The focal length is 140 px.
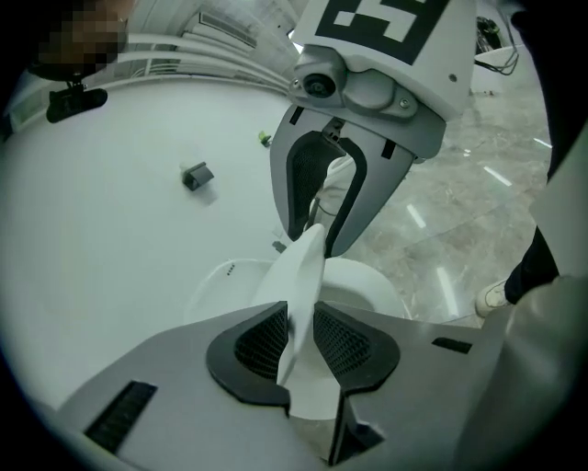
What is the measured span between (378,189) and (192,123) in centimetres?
158.3

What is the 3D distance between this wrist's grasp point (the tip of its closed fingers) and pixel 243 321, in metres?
0.055

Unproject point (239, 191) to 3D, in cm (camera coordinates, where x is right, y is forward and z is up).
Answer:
(-46.1, 103.0, 33.9)

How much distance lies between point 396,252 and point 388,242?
0.095 m

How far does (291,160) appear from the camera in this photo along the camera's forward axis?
0.105 meters

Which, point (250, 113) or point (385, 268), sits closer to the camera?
point (385, 268)

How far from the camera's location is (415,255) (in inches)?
22.20

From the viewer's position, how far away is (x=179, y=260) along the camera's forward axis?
1.940 ft

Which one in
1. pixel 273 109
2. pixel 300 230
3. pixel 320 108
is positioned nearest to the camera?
pixel 320 108

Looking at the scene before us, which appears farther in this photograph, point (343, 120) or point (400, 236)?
point (400, 236)

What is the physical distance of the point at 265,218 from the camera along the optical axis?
1131 mm

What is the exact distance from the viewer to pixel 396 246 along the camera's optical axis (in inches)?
26.75

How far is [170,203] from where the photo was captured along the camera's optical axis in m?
0.633

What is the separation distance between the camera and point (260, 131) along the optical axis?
62.15 inches

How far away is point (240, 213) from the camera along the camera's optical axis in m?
0.972

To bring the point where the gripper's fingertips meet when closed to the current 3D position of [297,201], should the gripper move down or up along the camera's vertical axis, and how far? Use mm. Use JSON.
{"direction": "up", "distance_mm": 82}

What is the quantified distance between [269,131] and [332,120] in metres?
2.243

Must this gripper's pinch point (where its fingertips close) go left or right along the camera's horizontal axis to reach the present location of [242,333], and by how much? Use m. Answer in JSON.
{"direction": "left", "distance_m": 0.037}

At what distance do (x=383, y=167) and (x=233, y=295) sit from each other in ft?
1.724

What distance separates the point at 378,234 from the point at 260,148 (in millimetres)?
1508

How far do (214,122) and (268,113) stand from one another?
4.640ft

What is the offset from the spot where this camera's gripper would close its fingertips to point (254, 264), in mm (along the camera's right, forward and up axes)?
(-173, 409, -63)

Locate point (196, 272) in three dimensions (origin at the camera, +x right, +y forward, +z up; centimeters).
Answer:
(-54.2, 63.5, -20.5)

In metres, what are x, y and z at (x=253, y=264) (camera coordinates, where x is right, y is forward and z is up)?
(-0.172, 0.517, -0.116)

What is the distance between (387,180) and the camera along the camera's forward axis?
7.2cm

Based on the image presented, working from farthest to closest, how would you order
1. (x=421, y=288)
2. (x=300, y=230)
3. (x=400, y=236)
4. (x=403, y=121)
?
1. (x=400, y=236)
2. (x=421, y=288)
3. (x=300, y=230)
4. (x=403, y=121)

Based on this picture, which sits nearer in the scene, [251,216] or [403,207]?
[403,207]
